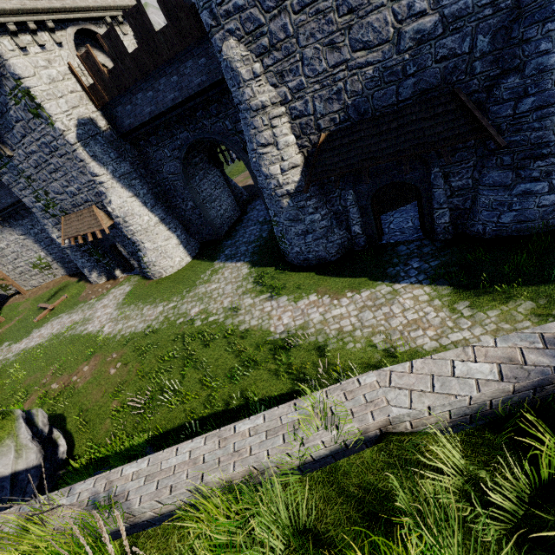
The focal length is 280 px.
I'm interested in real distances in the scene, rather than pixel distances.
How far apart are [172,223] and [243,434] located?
1849 cm

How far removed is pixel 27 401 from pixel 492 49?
23674mm

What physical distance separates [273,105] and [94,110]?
40.0 feet

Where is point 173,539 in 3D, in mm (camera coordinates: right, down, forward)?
(-1008, 2531, 2678)

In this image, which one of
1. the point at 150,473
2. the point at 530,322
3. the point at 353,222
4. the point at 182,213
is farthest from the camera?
the point at 182,213

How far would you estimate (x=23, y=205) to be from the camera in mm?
23391

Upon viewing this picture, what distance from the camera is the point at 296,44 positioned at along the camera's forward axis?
29.2 ft

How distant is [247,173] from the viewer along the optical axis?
33062 millimetres

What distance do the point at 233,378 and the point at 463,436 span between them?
8.56 metres

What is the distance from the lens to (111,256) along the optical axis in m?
22.4

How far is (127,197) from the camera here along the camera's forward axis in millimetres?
16906

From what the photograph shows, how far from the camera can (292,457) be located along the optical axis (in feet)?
9.25

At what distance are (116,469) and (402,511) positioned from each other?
3.21 metres

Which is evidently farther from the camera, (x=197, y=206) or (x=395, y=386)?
(x=197, y=206)

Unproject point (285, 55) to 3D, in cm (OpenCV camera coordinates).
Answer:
(27, -735, 917)

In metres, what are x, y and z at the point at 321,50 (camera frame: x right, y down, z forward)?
(1.39, -7.18, 8.79)

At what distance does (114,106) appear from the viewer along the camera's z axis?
1573cm

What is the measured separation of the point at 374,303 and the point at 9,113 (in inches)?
831

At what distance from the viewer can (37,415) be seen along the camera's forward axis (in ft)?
30.9

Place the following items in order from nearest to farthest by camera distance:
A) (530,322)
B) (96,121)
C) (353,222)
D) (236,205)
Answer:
(530,322), (353,222), (96,121), (236,205)

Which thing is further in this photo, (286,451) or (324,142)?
(324,142)

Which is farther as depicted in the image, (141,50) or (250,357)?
(141,50)

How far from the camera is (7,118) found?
15297 millimetres
